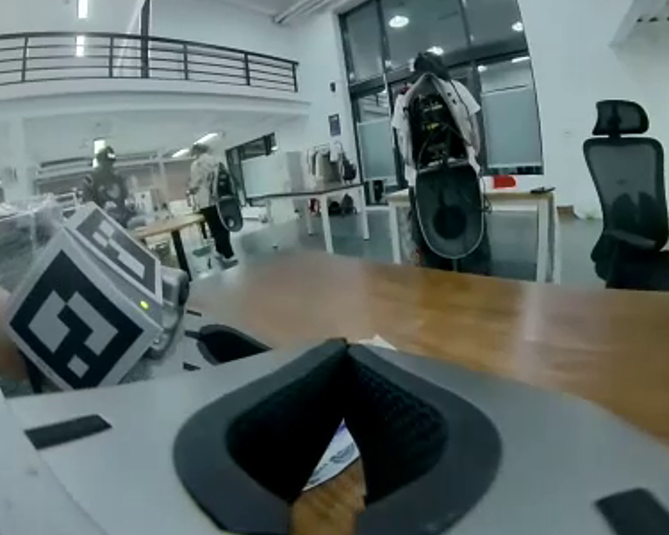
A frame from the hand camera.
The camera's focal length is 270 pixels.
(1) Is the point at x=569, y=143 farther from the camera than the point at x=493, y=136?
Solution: no
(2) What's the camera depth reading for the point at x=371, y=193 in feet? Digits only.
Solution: 16.0
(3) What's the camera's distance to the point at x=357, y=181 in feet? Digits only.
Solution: 15.5
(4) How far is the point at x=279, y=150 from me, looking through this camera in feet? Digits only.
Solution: 18.7
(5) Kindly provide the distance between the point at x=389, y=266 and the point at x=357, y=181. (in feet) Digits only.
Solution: 14.3
